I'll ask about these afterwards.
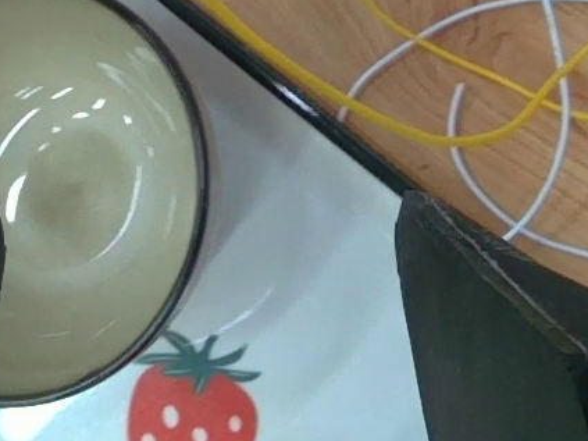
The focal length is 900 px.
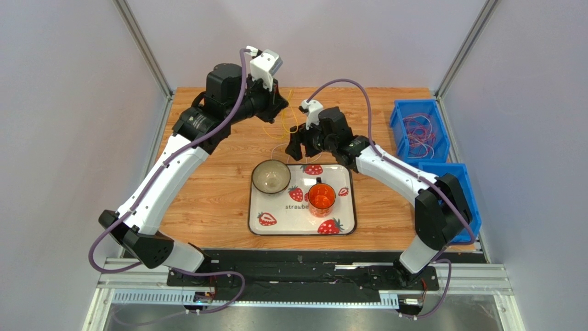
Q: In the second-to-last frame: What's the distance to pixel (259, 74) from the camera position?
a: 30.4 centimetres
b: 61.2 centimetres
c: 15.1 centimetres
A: a
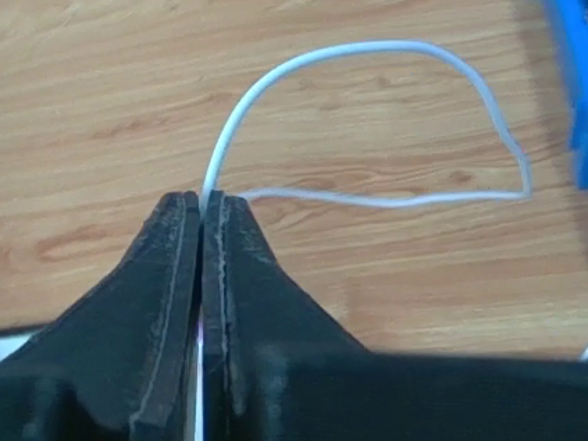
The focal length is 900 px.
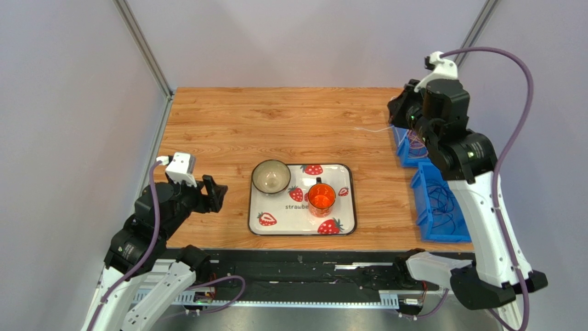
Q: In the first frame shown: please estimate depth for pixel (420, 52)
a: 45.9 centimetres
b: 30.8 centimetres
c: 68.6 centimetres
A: b
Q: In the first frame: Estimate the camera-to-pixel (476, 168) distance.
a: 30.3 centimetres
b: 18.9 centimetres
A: a
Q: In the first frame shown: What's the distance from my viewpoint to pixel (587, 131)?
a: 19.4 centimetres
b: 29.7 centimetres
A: b
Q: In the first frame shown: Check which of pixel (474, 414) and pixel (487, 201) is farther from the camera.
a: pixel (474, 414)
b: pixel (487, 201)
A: b
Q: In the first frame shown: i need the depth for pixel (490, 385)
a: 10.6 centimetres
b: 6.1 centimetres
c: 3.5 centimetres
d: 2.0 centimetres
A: a
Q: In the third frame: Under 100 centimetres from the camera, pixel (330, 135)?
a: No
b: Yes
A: b
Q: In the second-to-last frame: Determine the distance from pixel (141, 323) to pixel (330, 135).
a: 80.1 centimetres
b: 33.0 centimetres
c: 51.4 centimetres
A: c
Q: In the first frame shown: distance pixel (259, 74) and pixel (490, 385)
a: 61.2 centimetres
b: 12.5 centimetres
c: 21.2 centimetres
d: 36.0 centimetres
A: c
